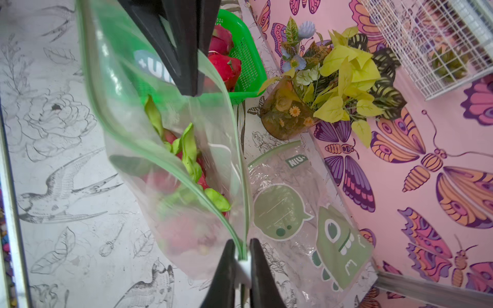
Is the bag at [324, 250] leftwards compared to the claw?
no
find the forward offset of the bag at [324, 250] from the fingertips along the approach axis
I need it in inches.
To be level with the bag at [324, 250], the gripper must still advance 6.2 in.
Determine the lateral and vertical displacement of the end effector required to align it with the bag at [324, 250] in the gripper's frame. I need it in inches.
Aligning the claw with the bag at [324, 250] in the gripper's frame takes 6.2 in to the right and 8.8 in down.
